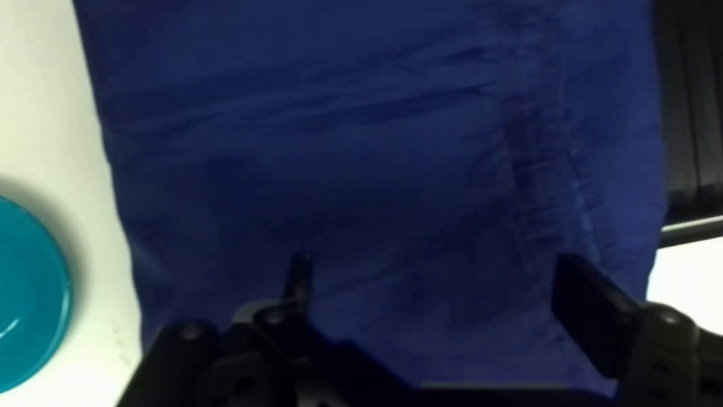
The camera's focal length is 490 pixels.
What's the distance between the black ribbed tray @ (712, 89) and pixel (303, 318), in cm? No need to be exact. 26
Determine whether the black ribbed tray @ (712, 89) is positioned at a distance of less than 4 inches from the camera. No.
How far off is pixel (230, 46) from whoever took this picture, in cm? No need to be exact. 19
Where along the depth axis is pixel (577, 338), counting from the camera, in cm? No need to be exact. 15
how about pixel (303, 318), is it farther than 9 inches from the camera No.
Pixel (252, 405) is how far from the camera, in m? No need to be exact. 0.12
